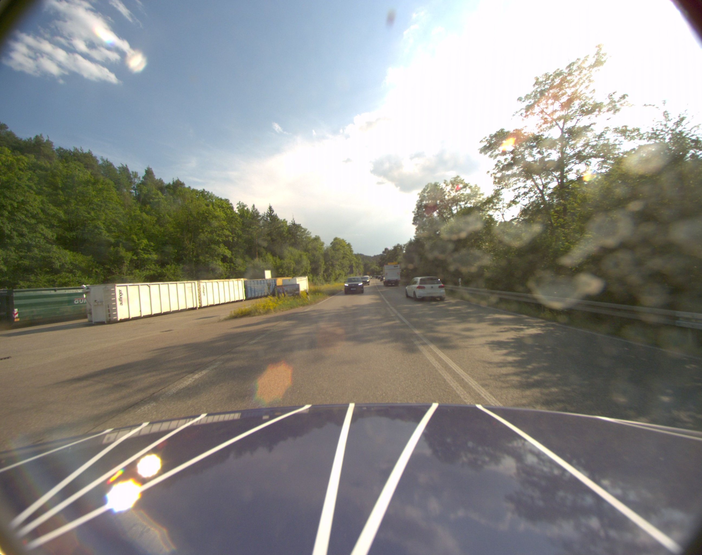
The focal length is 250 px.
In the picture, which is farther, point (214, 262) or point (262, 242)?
point (262, 242)

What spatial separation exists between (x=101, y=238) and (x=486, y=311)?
1935 inches

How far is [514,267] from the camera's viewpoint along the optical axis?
1203cm

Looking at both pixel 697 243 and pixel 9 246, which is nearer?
pixel 697 243

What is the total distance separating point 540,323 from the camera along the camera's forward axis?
25.8 feet

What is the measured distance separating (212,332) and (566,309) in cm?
1256

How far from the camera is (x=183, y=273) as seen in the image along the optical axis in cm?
3947

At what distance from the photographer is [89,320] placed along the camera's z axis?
16.1 metres

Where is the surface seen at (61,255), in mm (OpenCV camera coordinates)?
(-31386, -2651, 26547)

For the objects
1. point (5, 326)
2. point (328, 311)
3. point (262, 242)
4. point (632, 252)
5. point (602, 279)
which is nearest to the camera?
point (632, 252)

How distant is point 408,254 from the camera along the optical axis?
3943 centimetres

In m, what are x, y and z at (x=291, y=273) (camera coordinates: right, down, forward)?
(-10.57, -1.13, 42.84)

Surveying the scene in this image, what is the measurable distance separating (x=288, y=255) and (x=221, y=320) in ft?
115

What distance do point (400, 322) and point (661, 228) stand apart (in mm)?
7111

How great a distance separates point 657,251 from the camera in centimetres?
623

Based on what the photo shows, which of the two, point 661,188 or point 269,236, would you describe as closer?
point 661,188

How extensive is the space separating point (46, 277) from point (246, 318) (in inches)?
1146

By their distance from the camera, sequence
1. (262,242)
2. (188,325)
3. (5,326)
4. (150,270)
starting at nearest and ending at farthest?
(188,325)
(5,326)
(150,270)
(262,242)

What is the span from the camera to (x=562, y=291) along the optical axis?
11.5m

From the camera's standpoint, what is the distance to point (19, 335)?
1429 centimetres

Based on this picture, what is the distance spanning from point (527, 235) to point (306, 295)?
1415cm

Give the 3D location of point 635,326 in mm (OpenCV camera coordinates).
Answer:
(7761, 1271, 6766)

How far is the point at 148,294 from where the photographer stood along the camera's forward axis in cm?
1783
